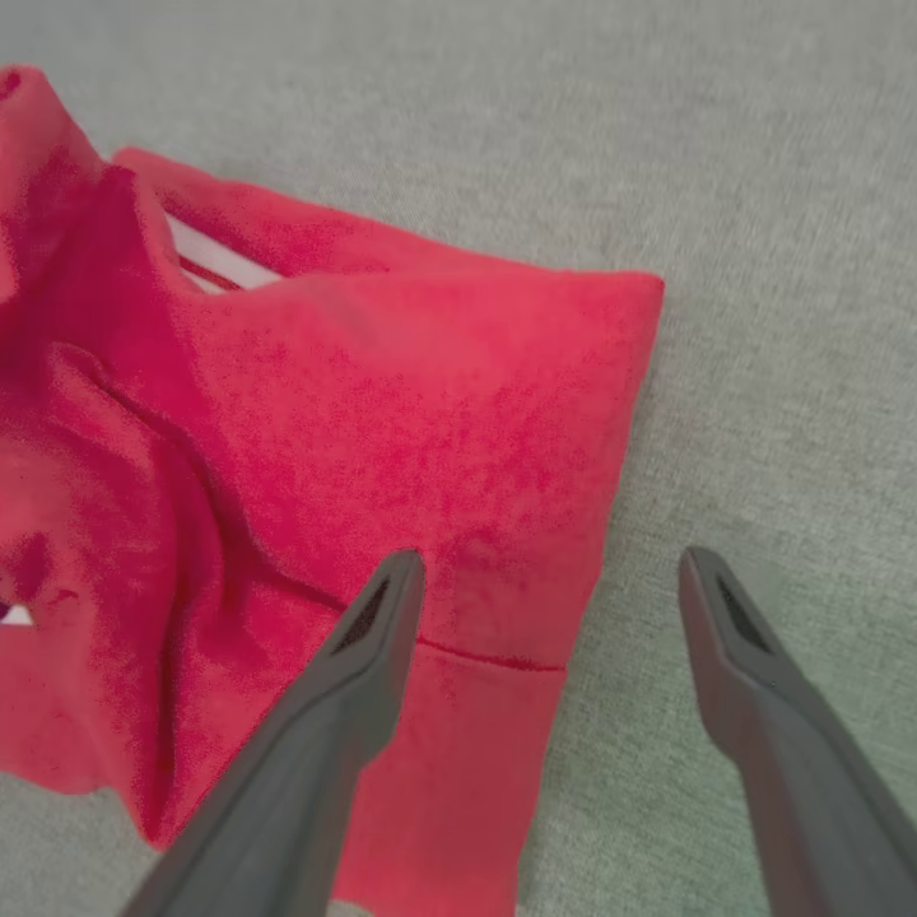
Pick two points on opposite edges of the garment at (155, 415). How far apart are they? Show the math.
Real size ≈ 17.7 cm
Edges: (52, 788), (220, 181)
Size in the image = √((220 - 52)² + (788 - 181)²) = 630 px
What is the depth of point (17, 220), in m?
0.142
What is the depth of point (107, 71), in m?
0.264
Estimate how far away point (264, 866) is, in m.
0.058
